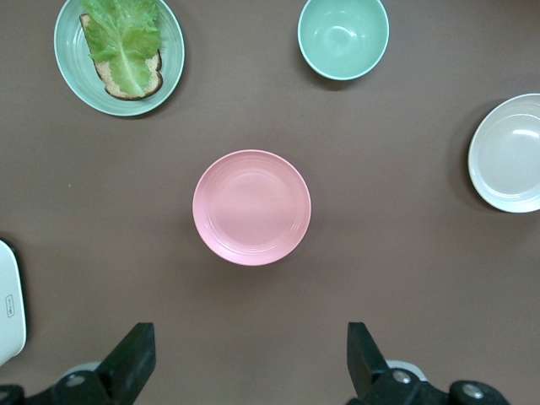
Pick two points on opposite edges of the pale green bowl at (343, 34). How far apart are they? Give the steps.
Physical size ≈ 13.0 cm
Opposite edges: (299, 40), (387, 40)
Size in pixels = 387 - 299 = 88 px
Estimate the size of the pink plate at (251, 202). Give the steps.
Physical size ≈ 19.7 cm
Opposite edges: (192, 207), (310, 207)
Size in pixels = 310 - 192 = 118 px
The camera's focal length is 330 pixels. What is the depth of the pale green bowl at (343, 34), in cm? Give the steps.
Depth = focal length * physical size / size in pixels = 330 * 13.0 / 88 = 48.8 cm
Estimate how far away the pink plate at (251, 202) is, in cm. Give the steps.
Depth = focal length * physical size / size in pixels = 330 * 19.7 / 118 = 55.1 cm
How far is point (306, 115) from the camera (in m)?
0.55
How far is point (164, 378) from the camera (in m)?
0.63
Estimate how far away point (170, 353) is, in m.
0.62
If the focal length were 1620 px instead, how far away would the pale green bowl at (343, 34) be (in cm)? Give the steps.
Depth = focal length * physical size / size in pixels = 1620 * 13.0 / 88 = 239.3 cm
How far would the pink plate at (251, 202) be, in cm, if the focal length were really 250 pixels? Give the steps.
Depth = focal length * physical size / size in pixels = 250 * 19.7 / 118 = 41.7 cm
